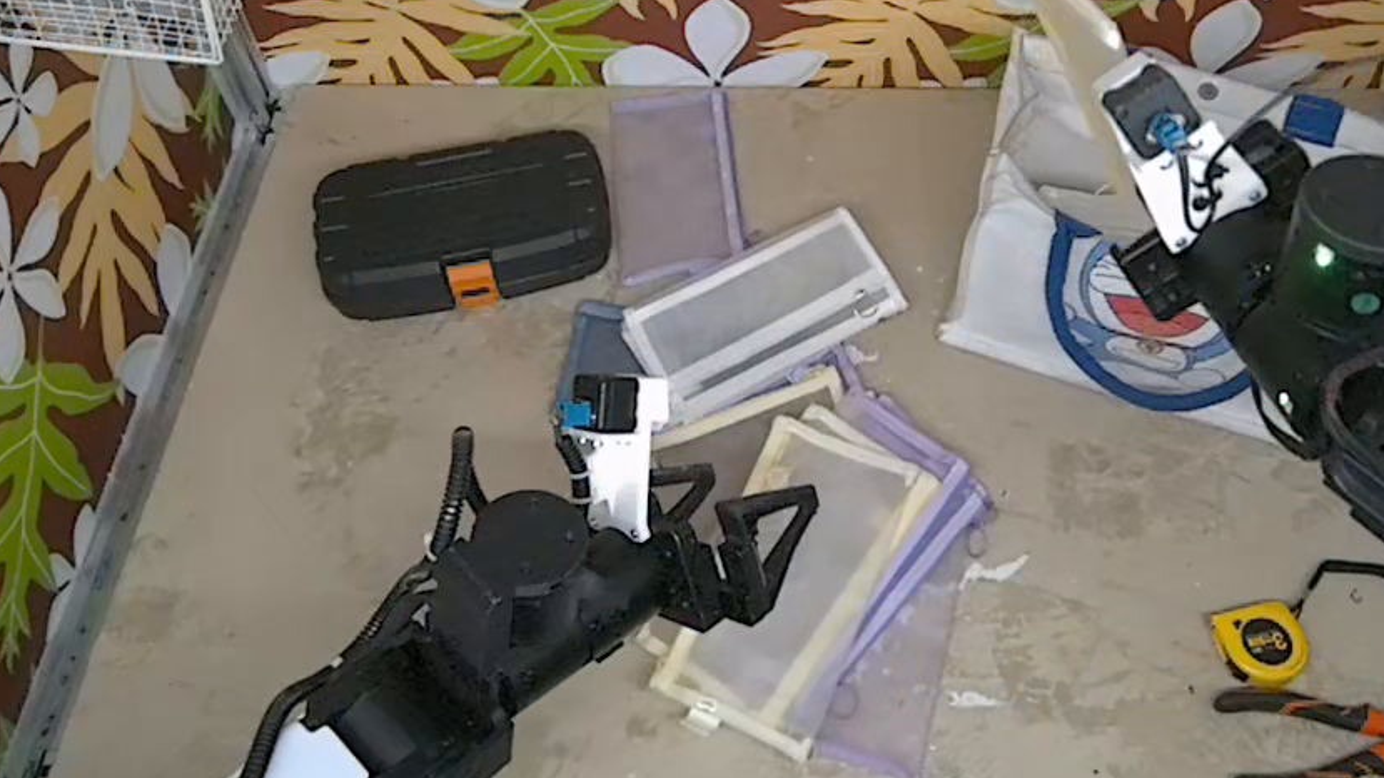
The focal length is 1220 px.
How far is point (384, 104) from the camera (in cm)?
124.8
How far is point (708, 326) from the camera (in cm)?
102.0
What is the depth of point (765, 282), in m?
1.05
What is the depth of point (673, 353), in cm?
101.9
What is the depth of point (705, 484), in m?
0.79
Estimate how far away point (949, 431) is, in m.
1.00
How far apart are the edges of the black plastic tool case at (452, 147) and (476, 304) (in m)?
0.15
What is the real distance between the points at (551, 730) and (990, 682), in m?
0.31
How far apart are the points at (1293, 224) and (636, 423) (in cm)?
36.5
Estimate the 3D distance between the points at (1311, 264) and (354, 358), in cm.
80.9
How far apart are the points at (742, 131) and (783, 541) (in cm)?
58.4
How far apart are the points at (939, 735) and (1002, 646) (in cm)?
8.0
